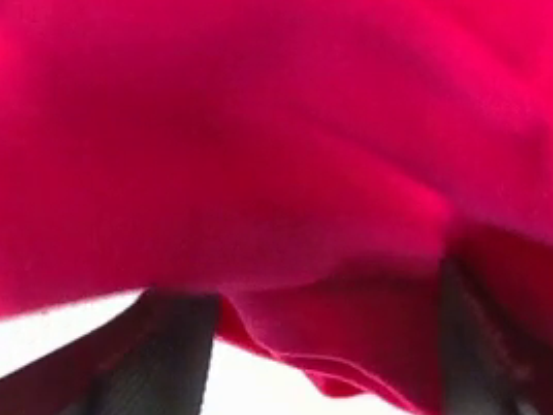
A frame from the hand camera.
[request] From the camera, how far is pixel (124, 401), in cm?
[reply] Pixel (124, 401) sits about 9.4 cm away.
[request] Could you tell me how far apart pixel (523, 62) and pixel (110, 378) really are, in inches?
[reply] Looks like 2.9 in.
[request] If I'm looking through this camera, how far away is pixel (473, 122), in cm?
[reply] It's roughly 11.8 cm from the lens.
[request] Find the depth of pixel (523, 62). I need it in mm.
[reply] Roughly 117 mm from the viewpoint.
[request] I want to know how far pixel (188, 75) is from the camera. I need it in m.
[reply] That's 0.117 m.
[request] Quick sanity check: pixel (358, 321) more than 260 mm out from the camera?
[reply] no
